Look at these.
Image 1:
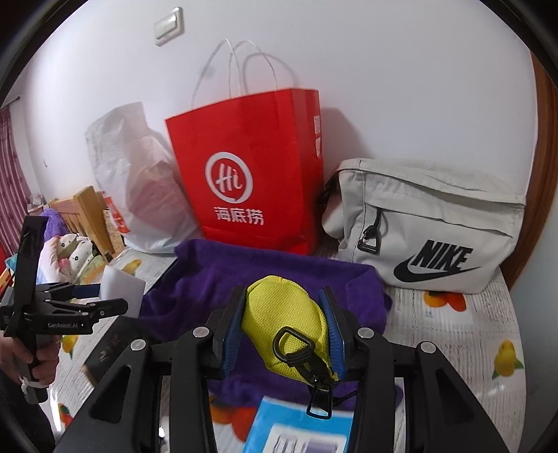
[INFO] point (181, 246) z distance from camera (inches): 14.9
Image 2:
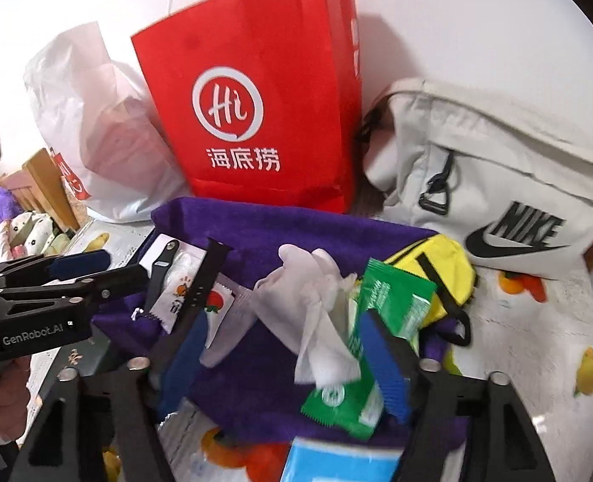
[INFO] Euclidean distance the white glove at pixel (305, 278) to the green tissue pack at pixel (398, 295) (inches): 3.1
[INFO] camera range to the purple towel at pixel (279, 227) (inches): 11.9
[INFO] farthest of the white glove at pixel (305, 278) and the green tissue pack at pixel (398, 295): white glove
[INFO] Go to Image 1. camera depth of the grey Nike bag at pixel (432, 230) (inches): 9.1
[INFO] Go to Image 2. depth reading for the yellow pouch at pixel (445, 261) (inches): 7.6
